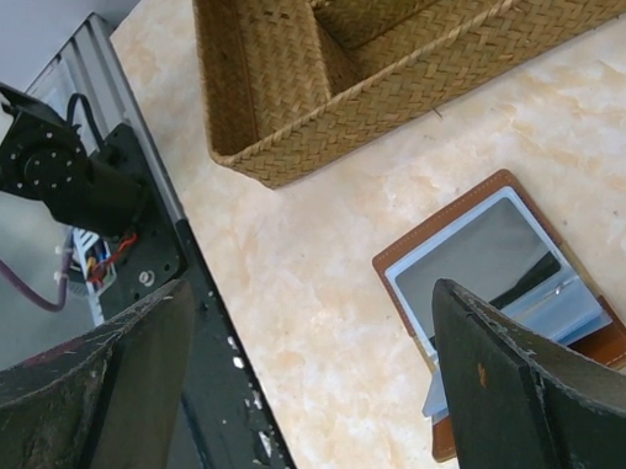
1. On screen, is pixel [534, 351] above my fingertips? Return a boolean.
False.
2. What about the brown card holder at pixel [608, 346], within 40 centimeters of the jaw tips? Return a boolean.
True
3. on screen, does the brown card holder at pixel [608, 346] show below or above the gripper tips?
In the image, the brown card holder at pixel [608, 346] is below the gripper tips.
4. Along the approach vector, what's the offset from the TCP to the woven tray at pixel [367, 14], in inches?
I'd say 11.0 inches.
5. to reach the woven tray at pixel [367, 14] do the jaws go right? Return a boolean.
True
